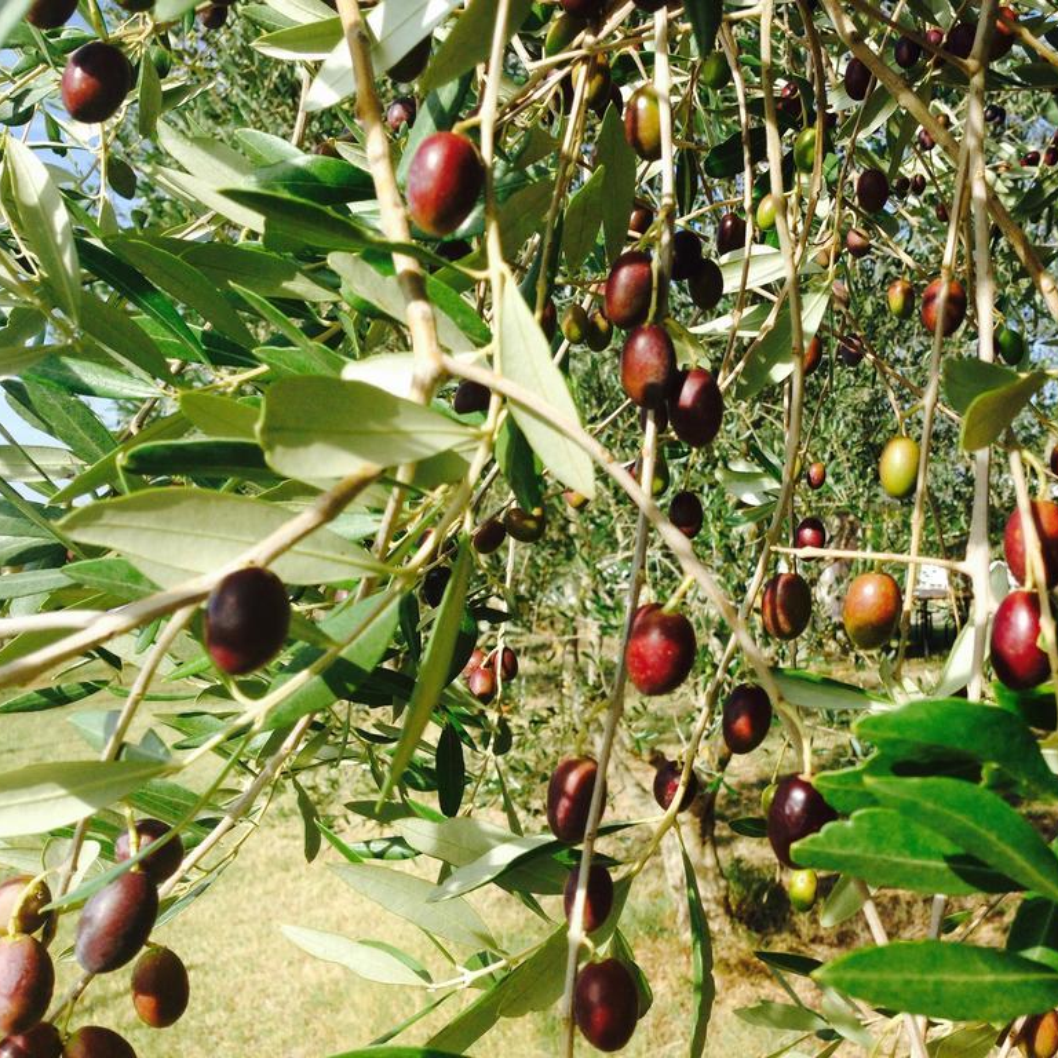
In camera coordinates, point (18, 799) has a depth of 34.9 cm.
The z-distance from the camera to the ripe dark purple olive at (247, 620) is 30.2 cm.
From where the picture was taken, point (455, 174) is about 36.2 cm away.
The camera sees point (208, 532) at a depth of 32.2 cm.
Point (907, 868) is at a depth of 32.7 cm.
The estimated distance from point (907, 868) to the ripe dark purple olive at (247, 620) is 14.6 cm.
